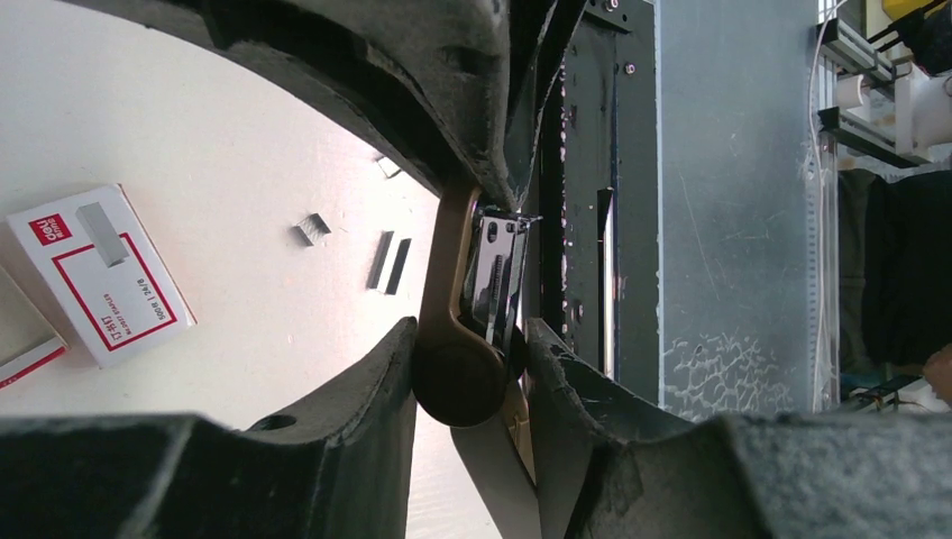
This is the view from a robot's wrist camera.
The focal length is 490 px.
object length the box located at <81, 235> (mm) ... 68
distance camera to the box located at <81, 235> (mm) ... 193
